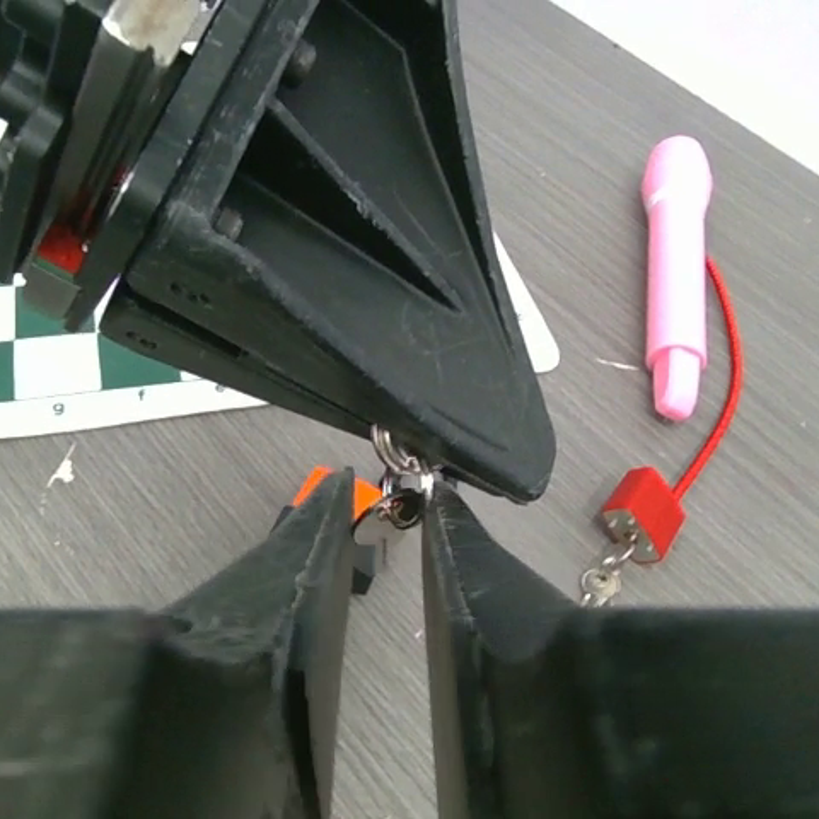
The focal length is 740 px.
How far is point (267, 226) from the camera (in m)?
0.107
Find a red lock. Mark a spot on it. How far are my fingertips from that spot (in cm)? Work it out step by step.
Where the fingertips would meet: pixel (384, 495), depth: about 14.9 cm
Red lock: pixel (644, 516), depth: about 33.0 cm
Forward = object depth - fingertip depth = 33.0 - 14.9 = 18.1 cm
Right of the fingertips: about 11.2 cm
Down from the fingertips: about 3.0 cm
Straight-line distance = sqrt(forward^2 + right^2 + down^2) = sqrt(18.1^2 + 11.2^2 + 3.0^2) = 21.5 cm
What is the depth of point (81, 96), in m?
0.080
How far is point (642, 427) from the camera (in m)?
0.396
